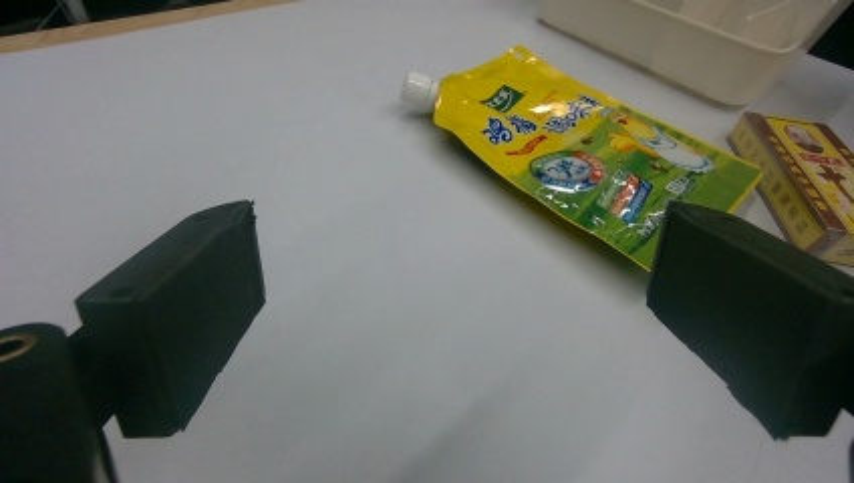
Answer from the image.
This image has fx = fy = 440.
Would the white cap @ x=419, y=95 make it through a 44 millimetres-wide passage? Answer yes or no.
yes
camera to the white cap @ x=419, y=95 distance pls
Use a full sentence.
In this image, the depth of the white cap @ x=419, y=95 is roughly 274 millimetres.
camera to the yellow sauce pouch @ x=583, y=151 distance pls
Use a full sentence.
The distance between the lens and the yellow sauce pouch @ x=583, y=151 is 257 millimetres.
